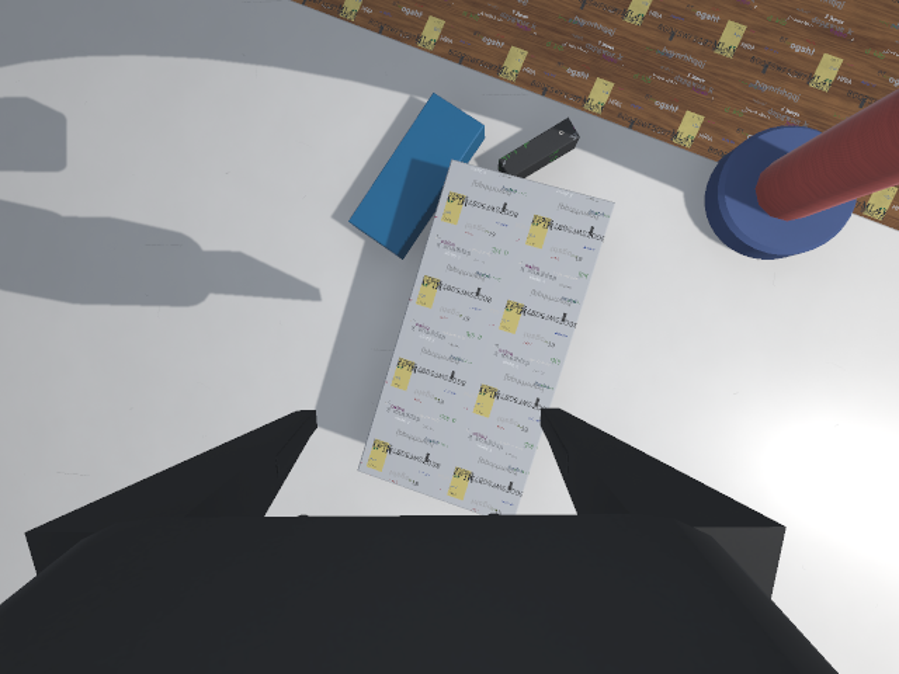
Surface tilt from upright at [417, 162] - 90 degrees
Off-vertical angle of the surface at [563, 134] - 89 degrees
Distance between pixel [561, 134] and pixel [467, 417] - 0.21 m
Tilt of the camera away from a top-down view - 6 degrees
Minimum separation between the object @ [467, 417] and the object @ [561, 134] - 0.01 m
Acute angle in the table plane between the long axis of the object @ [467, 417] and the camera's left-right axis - 73 degrees
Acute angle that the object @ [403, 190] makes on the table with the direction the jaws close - 54 degrees
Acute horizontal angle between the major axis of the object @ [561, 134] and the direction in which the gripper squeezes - 29 degrees
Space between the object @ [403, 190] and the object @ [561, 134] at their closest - 0.02 m
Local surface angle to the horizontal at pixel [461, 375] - 0 degrees
